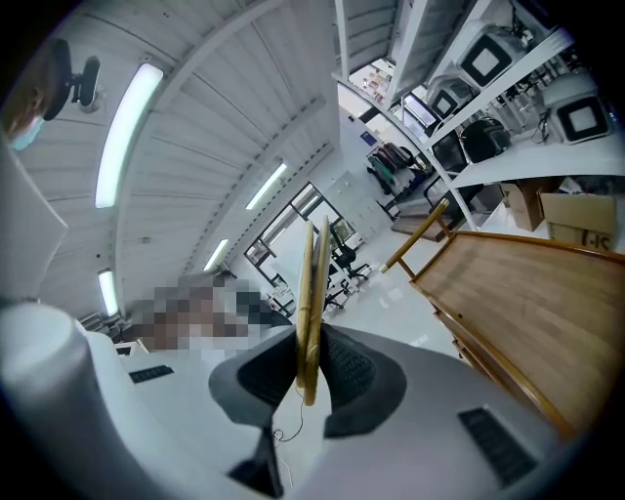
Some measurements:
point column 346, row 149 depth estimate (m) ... 3.6
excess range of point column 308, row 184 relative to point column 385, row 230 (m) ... 0.7
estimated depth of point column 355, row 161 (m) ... 3.6
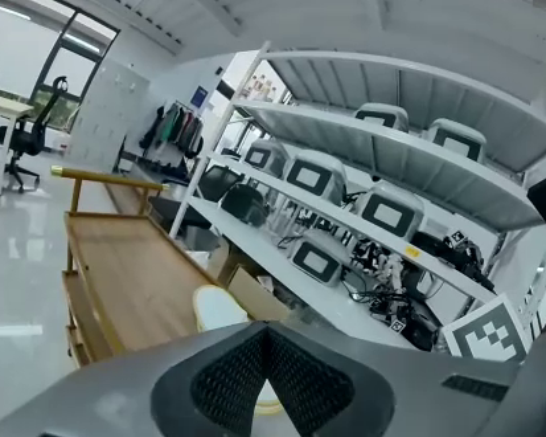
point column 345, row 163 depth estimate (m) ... 1.5
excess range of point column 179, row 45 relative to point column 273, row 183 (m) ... 1.9
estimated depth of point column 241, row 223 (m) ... 1.4
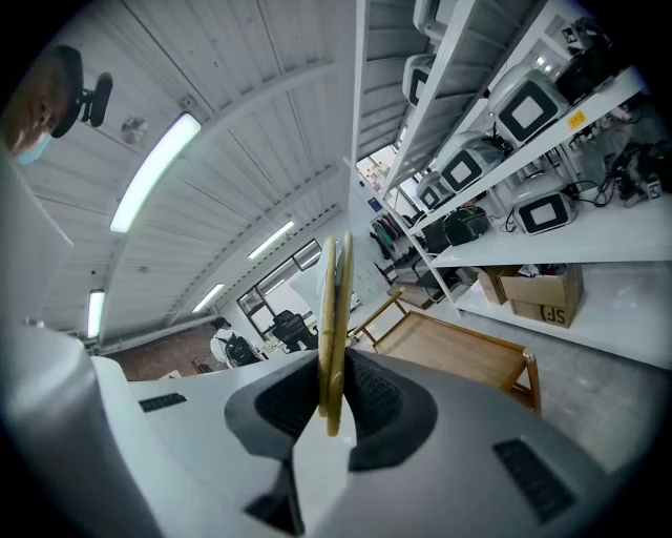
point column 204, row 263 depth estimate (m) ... 2.7
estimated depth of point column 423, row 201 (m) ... 1.2
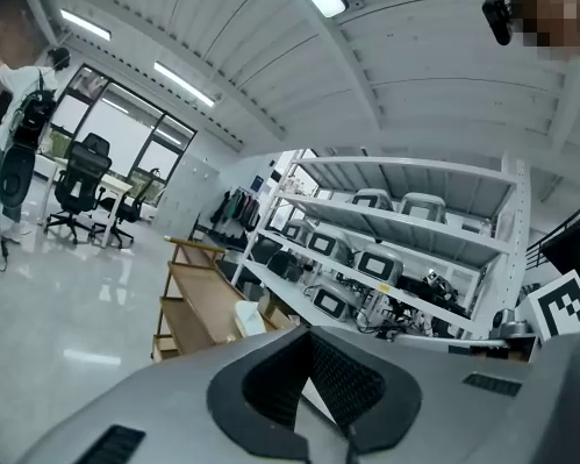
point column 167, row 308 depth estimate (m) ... 0.8
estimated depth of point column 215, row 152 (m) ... 4.2
